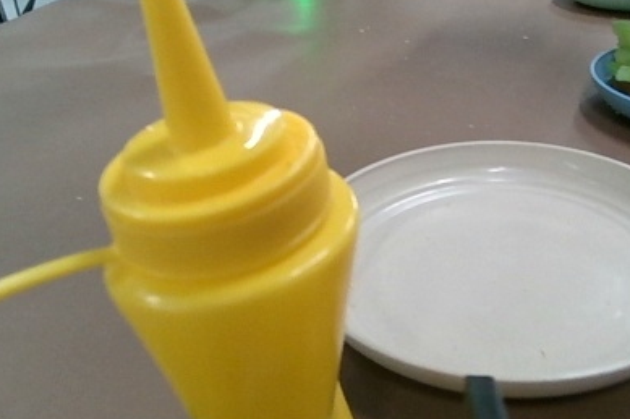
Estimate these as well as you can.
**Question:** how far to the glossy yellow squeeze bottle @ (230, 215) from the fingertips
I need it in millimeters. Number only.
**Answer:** 100

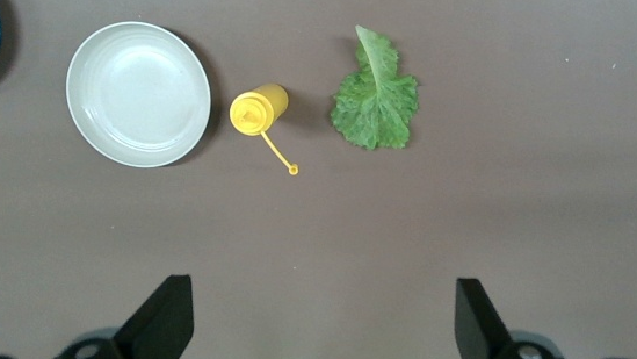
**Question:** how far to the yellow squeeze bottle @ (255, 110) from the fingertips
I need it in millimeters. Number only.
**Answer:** 338

